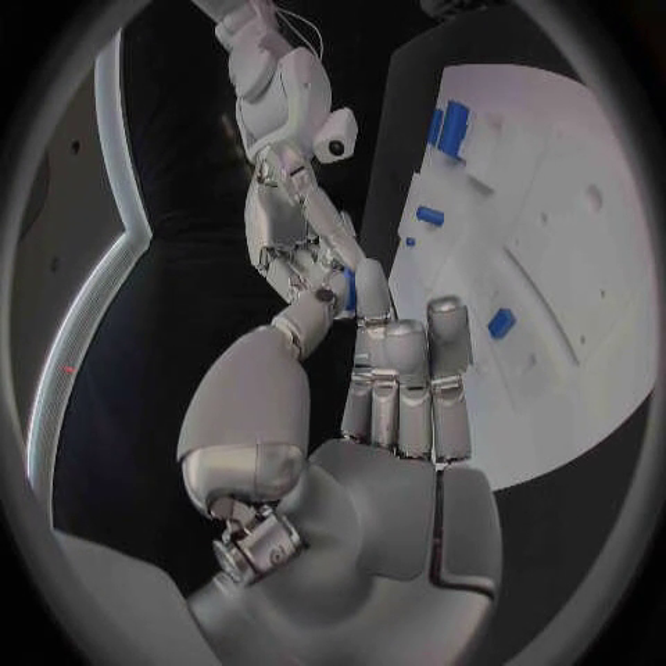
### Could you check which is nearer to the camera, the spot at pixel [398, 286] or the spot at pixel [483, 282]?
the spot at pixel [483, 282]

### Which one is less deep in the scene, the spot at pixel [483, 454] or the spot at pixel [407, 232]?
the spot at pixel [483, 454]

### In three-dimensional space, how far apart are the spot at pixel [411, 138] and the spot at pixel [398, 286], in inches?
10.9 inches

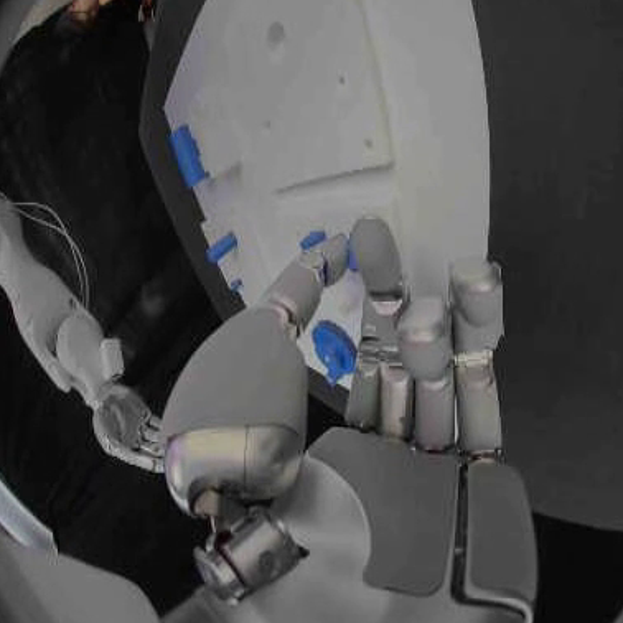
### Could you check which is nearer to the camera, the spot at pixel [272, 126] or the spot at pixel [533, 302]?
the spot at pixel [533, 302]

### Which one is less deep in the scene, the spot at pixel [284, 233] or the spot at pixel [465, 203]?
the spot at pixel [465, 203]

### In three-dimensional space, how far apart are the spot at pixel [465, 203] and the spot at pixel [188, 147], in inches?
10.9 inches

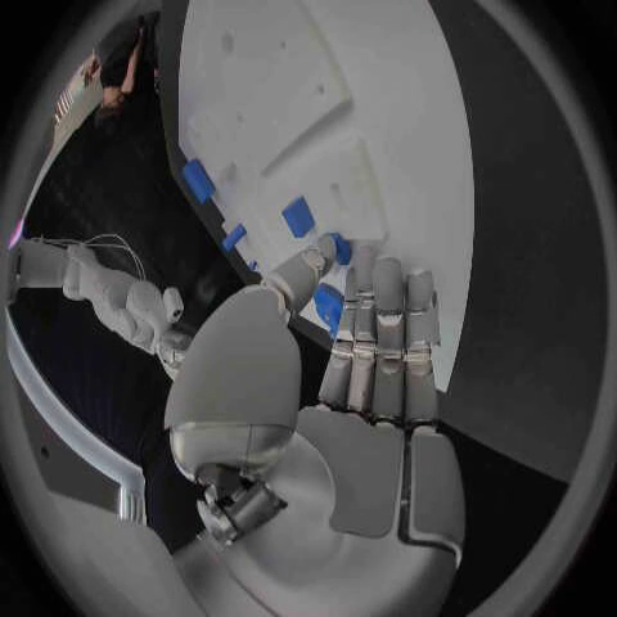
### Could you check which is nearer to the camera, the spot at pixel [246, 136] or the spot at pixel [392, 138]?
the spot at pixel [392, 138]

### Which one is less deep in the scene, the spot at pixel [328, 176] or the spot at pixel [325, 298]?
the spot at pixel [328, 176]

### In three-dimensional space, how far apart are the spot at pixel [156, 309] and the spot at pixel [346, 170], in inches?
15.1 inches

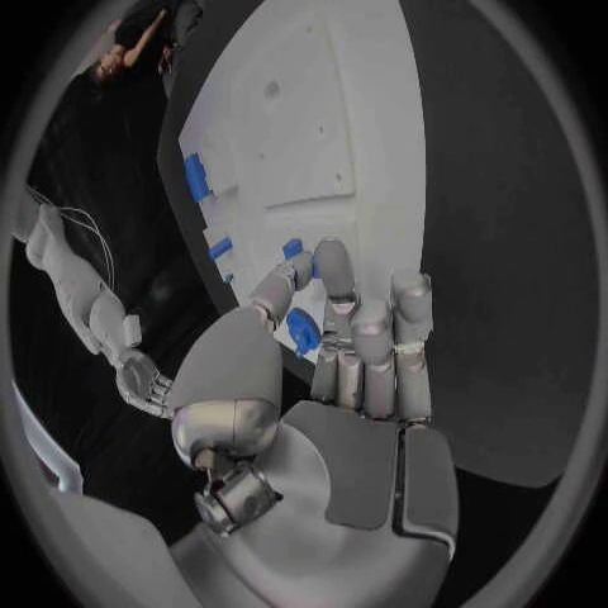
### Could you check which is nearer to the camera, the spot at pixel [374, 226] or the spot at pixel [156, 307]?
the spot at pixel [374, 226]

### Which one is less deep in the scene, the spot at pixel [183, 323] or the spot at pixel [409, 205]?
the spot at pixel [409, 205]

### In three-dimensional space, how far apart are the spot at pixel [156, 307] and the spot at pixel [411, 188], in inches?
34.7 inches

